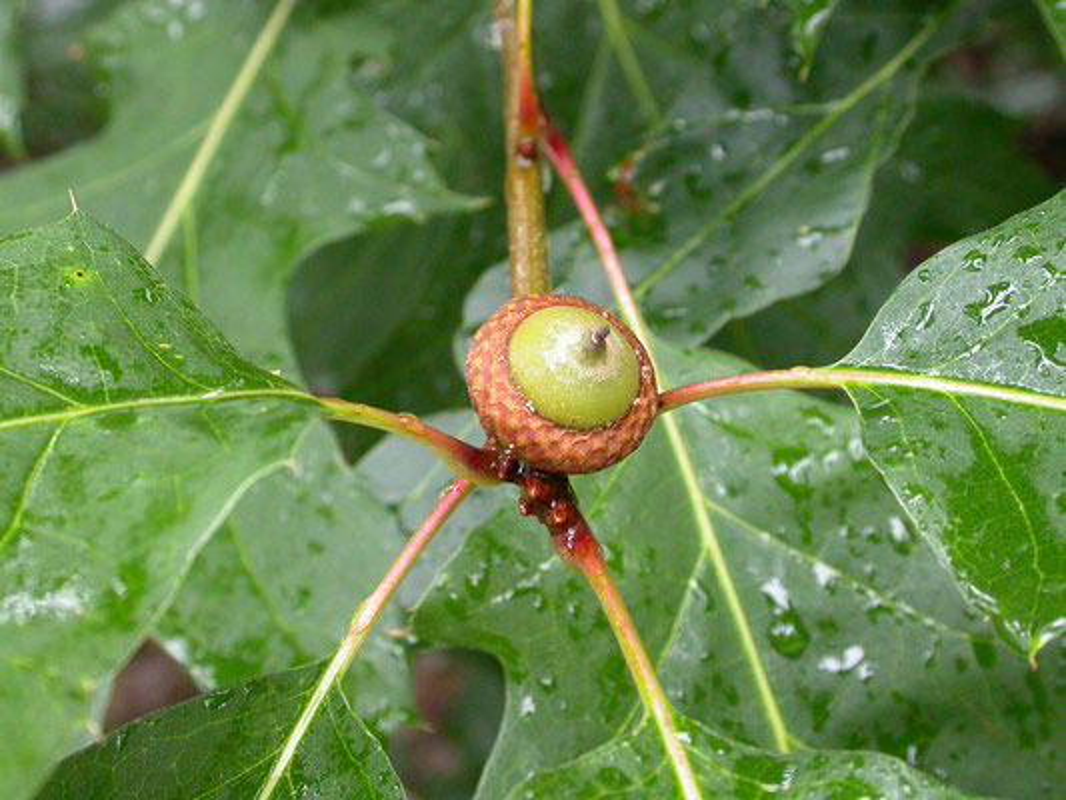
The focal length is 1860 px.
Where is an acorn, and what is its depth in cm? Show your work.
Pixel: (561, 385)
Edge pixels: (479, 331), (645, 435)
Size in the image = √((645 − 479)² + (435 − 331)²) = 196 px
Actual size ≈ 1.8 cm
Depth = focal length × actual size ÷ size in the image = 1860 × 1.8 ÷ 196 = 17.1 cm
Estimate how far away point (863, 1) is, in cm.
22.7
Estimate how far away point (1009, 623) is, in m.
0.162
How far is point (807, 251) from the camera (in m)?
0.213
